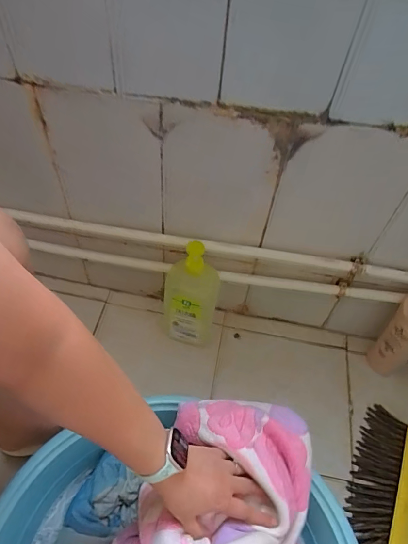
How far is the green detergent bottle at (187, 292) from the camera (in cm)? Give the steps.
Edge pixels: (199, 241), (182, 341)
Physical size: about 21.8 cm
Size in the image = sqrt((199 - 182)^2 + (341 - 241)^2) = 101 px
Focal length: about 360 px
Distance from the camera = focal length * physical size / size in the image = 360 * 21.8 / 101 = 77.7 cm
